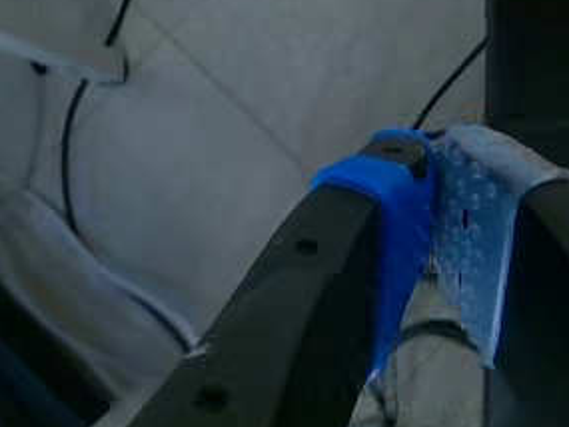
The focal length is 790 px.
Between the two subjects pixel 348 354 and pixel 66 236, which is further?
pixel 66 236

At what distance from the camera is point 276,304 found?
8.3 centimetres

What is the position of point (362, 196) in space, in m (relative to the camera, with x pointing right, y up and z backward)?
(0.010, 0.002, -0.104)

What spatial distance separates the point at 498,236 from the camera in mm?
104

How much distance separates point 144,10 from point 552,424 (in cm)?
86.7

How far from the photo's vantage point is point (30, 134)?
3.038 feet

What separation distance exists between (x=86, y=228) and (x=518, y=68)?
26.65 inches

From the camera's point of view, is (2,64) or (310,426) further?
(2,64)

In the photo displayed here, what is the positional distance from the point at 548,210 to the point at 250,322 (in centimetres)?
4.0

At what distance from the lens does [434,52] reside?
863 millimetres

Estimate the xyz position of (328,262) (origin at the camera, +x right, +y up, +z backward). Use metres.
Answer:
(0.005, -0.005, -0.090)

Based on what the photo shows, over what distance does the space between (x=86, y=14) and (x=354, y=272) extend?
88.1cm

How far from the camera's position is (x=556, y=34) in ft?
1.10

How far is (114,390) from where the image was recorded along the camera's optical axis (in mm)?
935

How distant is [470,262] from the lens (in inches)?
4.54

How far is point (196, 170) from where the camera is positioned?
909 mm

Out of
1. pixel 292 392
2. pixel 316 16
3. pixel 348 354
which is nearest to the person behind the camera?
pixel 292 392

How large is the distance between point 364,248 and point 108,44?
85.7 cm

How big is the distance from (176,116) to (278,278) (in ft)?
2.75

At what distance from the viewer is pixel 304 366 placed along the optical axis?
0.08 meters

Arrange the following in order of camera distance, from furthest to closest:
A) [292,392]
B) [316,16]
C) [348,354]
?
[316,16]
[348,354]
[292,392]

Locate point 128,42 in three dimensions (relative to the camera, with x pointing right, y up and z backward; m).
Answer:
(-0.177, 0.196, -0.906)

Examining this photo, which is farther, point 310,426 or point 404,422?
point 404,422
